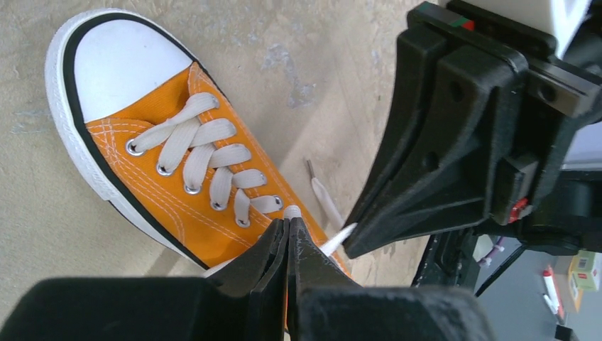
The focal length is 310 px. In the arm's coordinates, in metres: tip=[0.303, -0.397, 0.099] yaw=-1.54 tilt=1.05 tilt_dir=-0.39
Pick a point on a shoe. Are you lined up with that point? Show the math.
Shoe: pixel (168, 155)
Where the gripper would land if it went straight down: (260, 221)
Error right in the picture ≈ -0.048 m
Error up in the picture ≈ 0.033 m
Picture right, in the arm's axes = (cos(yaw), sin(yaw)) = (cos(-1.54), sin(-1.54)) = (0.031, -1.000)
Picture up, in the arm's axes = (-sin(yaw), cos(yaw)) = (1.000, 0.031)
Move = error right * picture right + error up * picture up = -0.048 * (0.031, -1.000) + 0.033 * (1.000, 0.031) = (0.032, 0.049) m
Goal = tip + move = (0.303, -0.397) + (0.032, 0.049) = (0.335, -0.348) m
Length of the move = sqrt(0.032^2 + 0.049^2) = 0.059 m
Lined up (within 0.02 m)? 0.059 >= 0.02, so no
